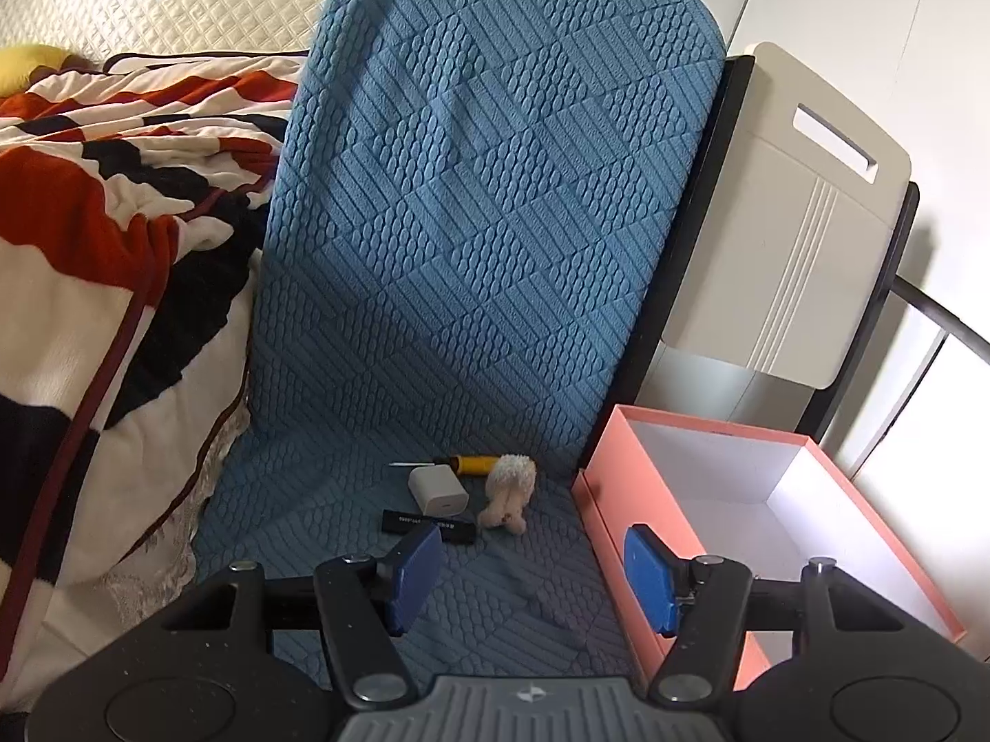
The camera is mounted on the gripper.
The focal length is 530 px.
Teleop here, how wide is the white charger at 437,490 so I can set the jaws (cm)? Tell me briefly. Answer: Maybe 5.1 cm.
Estimate the distance between the camera and the plush toy at 508,493. (Unit: cm) Tell me briefly. Answer: Maybe 45.9 cm.
